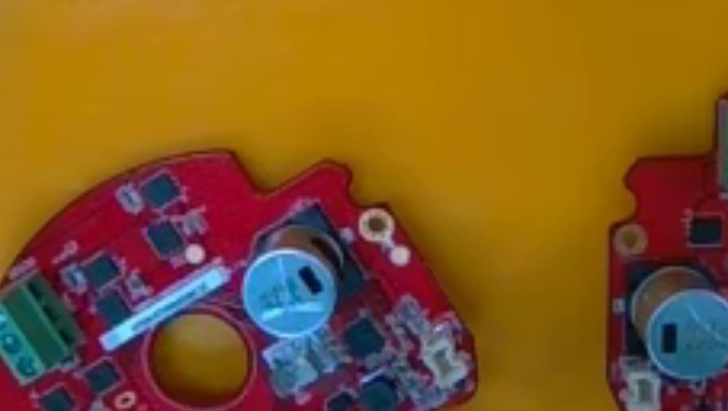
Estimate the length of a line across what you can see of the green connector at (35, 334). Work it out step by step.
True size ≈ 1.6 cm
Opposite edges: (10, 290), (54, 368)
Size in the image = √((54 − 10)² + (368 − 290)²) = 90 px
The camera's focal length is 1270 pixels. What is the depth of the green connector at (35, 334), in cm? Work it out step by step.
Depth = focal length × true size ÷ size in the image = 1270 × 1.6 ÷ 90 = 22.6 cm
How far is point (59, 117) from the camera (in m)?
0.23
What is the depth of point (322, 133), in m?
0.23
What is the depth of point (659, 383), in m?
0.22
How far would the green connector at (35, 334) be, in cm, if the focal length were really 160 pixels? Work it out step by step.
Depth = focal length × true size ÷ size in the image = 160 × 1.6 ÷ 90 = 2.8 cm
